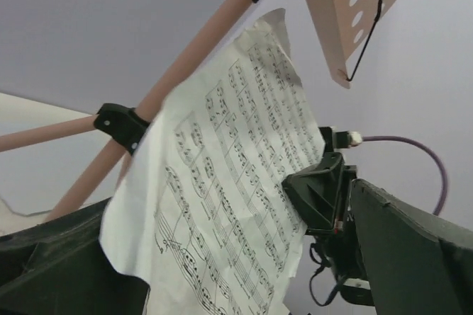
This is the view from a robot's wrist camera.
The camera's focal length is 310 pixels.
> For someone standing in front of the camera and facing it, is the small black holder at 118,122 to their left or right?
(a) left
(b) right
b
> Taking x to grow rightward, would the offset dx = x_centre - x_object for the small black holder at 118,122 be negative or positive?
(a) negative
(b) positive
b
